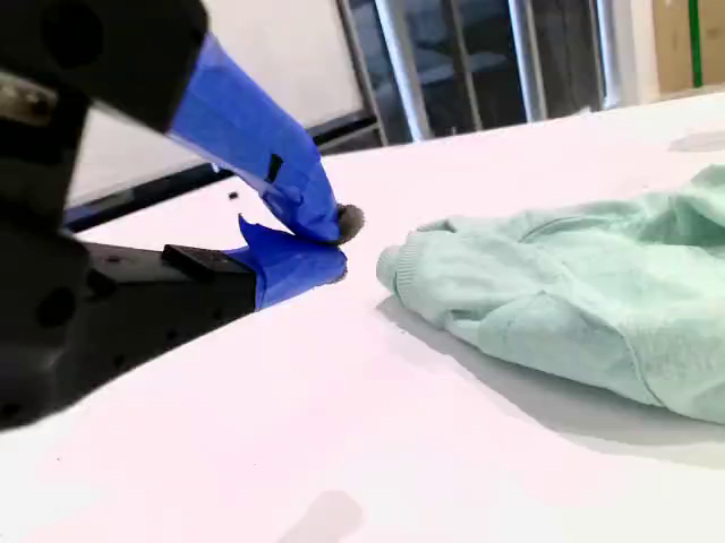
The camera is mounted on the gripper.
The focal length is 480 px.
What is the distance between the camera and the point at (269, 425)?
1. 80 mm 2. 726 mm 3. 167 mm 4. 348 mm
3. 167 mm

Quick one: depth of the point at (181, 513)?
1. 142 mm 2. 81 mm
1. 142 mm

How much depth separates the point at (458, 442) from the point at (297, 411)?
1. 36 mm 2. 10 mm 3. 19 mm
1. 36 mm

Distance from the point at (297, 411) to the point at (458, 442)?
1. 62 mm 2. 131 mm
1. 62 mm

